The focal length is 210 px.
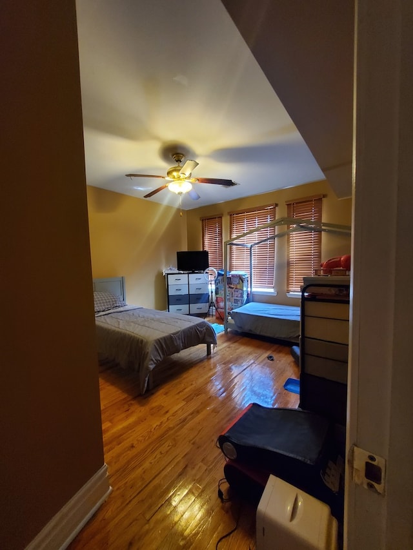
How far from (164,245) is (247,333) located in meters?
2.80

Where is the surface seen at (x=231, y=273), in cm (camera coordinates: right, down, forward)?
(52, -4, 441)

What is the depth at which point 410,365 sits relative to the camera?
0.35 m

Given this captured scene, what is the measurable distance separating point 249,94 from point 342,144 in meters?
0.85

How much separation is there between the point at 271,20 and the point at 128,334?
8.51 feet

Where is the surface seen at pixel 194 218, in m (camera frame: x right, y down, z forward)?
(-0.31, -1.44, 5.52)

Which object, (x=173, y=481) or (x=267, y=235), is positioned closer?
(x=173, y=481)

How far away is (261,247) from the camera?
4.50 metres

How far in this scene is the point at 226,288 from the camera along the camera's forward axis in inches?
150

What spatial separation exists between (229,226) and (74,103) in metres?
4.02

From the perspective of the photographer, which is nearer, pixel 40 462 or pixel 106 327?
pixel 40 462

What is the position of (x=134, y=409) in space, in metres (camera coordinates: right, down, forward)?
(-0.65, 1.23, 1.95)

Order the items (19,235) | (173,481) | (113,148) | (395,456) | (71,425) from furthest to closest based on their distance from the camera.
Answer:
(113,148), (173,481), (71,425), (19,235), (395,456)

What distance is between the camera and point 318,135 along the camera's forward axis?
5.39ft

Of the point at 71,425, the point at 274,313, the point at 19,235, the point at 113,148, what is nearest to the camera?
the point at 19,235

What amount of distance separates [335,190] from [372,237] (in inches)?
113

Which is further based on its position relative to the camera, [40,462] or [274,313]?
[274,313]

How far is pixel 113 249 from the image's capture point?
4176mm

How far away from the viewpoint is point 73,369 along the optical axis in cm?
107

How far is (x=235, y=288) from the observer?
14.3 feet

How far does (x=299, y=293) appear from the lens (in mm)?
4043

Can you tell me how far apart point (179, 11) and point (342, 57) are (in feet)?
3.04

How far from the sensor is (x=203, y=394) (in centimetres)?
215
